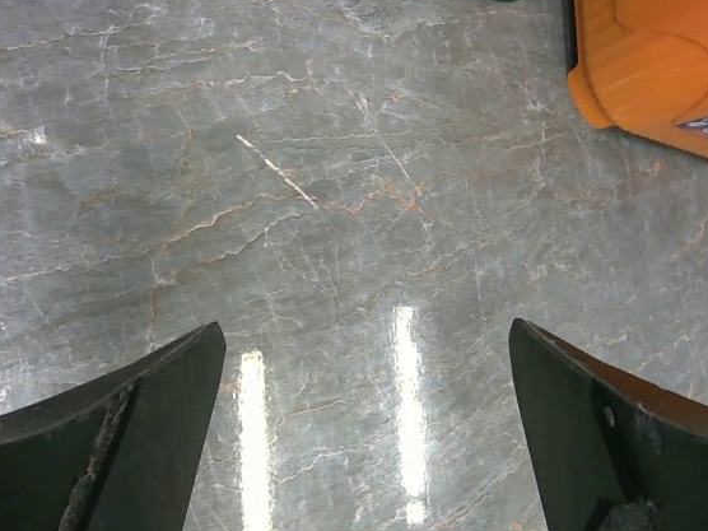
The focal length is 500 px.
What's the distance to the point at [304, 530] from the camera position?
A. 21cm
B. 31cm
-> B. 31cm
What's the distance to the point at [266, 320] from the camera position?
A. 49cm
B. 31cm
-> B. 31cm
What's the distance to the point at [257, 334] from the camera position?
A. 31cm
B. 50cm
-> A. 31cm
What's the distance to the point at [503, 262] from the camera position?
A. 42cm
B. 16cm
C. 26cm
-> A. 42cm
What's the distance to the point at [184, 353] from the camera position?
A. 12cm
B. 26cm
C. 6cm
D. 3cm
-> A. 12cm
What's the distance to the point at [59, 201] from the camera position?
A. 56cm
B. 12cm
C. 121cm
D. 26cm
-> D. 26cm
